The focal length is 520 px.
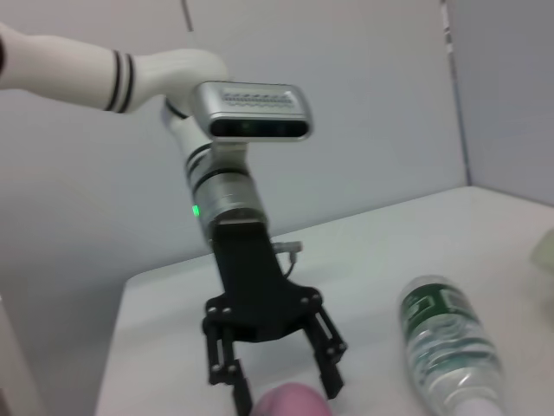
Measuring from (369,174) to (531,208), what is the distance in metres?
0.252

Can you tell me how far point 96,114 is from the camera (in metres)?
0.770

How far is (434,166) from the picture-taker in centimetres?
88.8

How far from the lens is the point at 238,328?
37.2cm

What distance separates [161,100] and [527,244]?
53.3cm

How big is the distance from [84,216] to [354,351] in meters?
0.510

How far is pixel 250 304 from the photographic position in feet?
1.236

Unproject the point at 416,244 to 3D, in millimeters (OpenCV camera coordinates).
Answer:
(174, 46, 684)

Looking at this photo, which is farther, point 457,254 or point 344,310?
point 457,254

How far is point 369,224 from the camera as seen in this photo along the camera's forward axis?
2.647 ft

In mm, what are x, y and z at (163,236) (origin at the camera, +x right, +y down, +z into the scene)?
(-190, 42, 833)

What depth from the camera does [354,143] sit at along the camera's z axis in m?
0.854

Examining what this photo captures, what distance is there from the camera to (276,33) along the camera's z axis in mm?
792

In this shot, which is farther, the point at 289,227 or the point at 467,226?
the point at 289,227

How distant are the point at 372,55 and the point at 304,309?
0.556 meters

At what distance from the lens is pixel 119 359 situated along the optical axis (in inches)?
21.67

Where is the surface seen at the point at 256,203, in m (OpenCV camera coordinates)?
(-0.023, -0.005, 0.448)

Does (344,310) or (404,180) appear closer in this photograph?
(344,310)

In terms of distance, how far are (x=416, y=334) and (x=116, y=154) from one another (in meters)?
0.566

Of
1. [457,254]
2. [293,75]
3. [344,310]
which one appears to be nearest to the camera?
[344,310]

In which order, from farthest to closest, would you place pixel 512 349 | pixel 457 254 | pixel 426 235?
1. pixel 426 235
2. pixel 457 254
3. pixel 512 349

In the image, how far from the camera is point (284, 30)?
0.793 metres

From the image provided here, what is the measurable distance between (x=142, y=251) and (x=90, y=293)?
104 millimetres
